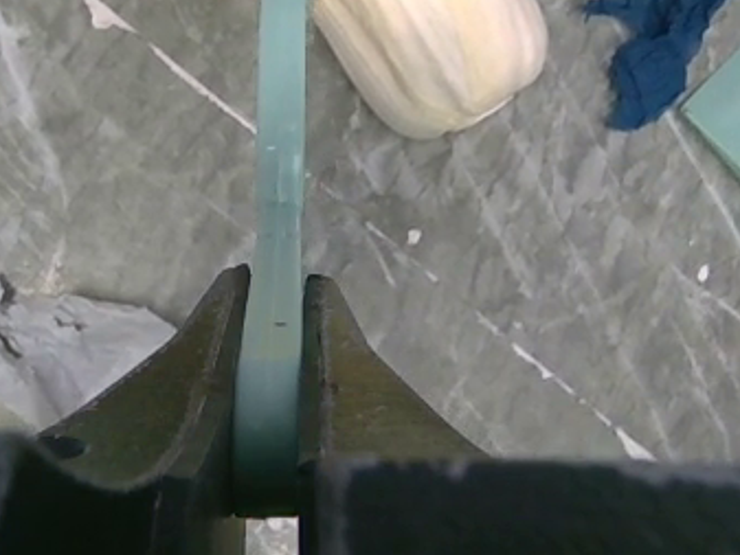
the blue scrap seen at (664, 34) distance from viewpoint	40.2 cm.
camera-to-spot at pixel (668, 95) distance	40.4 cm.
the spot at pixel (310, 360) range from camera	10.1 cm.
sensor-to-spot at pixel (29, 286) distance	33.3 cm.
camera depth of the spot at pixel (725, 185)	41.8 cm.
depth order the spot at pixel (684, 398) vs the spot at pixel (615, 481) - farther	The spot at pixel (684, 398).
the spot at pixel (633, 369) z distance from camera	40.2 cm.
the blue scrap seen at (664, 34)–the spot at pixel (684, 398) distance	16.9 cm.
